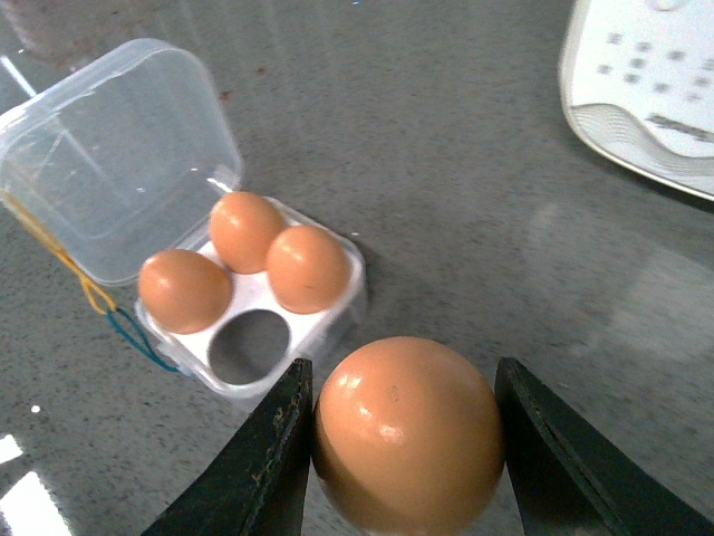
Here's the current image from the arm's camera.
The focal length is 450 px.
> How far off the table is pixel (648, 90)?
Pixel (648, 90) is 0.070 meters above the table.
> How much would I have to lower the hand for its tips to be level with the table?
The fingertips are 0.120 meters off the table.
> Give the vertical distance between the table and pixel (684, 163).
Measured up from the table, pixel (684, 163) is at 0.035 meters.
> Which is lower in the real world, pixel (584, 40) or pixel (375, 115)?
The one that's lower is pixel (375, 115).
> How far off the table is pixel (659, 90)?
Relative to the table, the height of pixel (659, 90) is 0.071 meters.
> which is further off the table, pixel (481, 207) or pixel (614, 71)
Of pixel (481, 207) and pixel (614, 71), pixel (614, 71) is higher.
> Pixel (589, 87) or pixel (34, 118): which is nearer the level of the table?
The one that's lower is pixel (589, 87).
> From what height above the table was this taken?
The camera is 0.214 meters above the table.
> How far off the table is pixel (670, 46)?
Pixel (670, 46) is 0.093 meters above the table.
